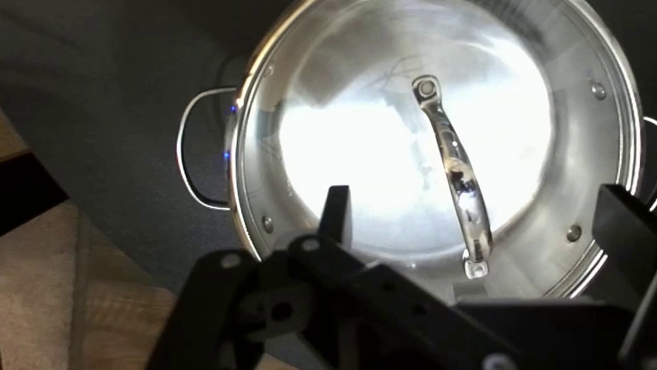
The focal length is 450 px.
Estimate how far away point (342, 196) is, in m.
0.146
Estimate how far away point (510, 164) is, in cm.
38.5
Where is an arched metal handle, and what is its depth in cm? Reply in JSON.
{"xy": [459, 177], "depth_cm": 20.6}
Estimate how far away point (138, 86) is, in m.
0.348
